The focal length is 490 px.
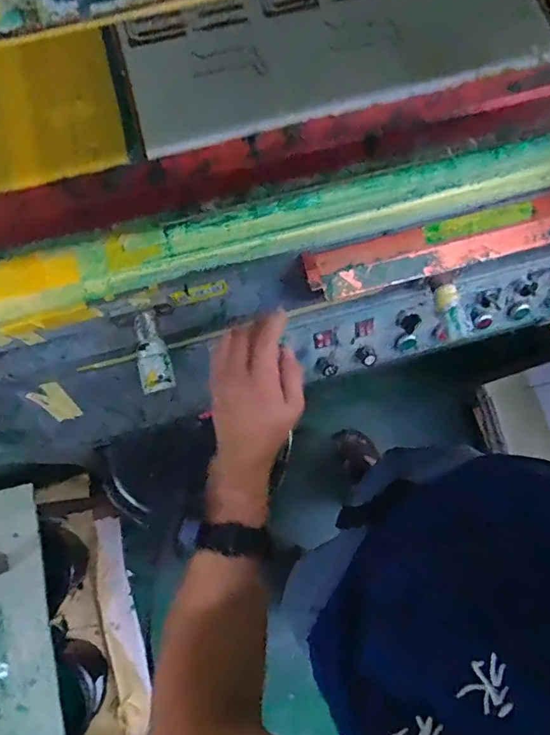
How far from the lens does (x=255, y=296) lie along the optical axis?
1.845 feet

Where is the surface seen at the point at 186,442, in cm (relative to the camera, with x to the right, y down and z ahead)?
(-14.6, 12.3, 80.3)

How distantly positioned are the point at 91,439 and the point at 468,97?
67.3 cm

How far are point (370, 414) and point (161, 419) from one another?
0.785m

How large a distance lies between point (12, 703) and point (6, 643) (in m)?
0.084

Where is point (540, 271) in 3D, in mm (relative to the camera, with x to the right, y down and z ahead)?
(361, -131, 661)

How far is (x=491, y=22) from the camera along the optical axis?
52.1cm

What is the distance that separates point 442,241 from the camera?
0.518 m

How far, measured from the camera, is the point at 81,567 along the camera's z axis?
1.238 m

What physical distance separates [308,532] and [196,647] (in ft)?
3.450

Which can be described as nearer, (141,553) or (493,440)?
(141,553)

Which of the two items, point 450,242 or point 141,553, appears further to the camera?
point 141,553

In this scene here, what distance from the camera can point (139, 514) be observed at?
788 mm

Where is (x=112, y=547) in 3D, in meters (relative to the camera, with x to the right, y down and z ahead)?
(-0.424, 0.473, 1.280)

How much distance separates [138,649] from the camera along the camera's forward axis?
1226 millimetres

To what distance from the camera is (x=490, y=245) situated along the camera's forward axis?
1.691 ft

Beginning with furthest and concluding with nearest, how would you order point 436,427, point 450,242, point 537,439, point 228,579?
1. point 436,427
2. point 537,439
3. point 450,242
4. point 228,579

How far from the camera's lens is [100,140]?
0.538 metres

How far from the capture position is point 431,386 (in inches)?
50.97

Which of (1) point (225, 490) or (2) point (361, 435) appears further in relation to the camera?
(2) point (361, 435)

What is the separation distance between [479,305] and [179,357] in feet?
1.368

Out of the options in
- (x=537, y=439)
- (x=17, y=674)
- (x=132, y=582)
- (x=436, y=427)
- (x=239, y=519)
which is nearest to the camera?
(x=239, y=519)
